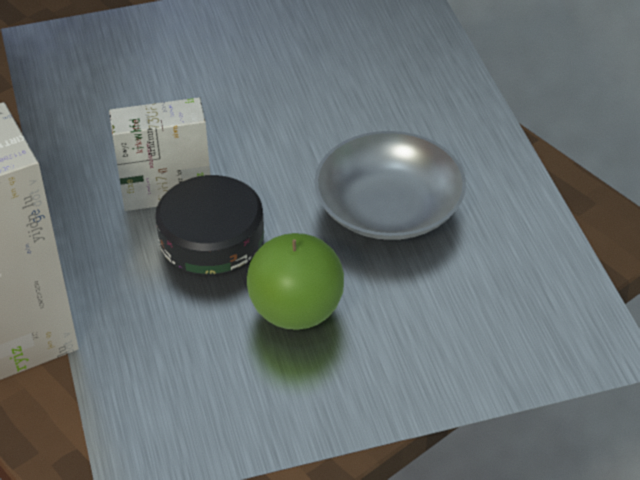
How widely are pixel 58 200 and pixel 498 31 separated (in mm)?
1289

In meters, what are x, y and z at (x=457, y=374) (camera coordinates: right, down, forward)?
(0.101, 0.099, 1.018)

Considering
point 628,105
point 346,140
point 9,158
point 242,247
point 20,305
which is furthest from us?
point 628,105

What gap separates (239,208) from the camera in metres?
1.09

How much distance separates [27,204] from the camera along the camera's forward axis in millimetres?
919

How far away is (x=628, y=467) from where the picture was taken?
168.9cm

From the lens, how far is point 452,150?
1.19 m

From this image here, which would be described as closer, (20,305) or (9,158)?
(9,158)

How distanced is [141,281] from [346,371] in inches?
7.24

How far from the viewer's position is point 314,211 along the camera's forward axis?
44.77 inches

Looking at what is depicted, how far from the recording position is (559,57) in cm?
224.1

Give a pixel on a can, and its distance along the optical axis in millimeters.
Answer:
(210, 224), 1079 millimeters

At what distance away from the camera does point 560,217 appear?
1129mm

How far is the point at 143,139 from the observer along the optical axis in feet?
3.57

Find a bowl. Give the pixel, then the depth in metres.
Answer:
(390,184), 1.152 metres

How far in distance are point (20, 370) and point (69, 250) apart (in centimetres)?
12.6

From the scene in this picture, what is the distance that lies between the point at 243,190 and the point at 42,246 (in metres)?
0.21

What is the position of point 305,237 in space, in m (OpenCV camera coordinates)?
(-0.011, -0.002, 1.028)

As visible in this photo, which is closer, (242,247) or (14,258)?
(14,258)
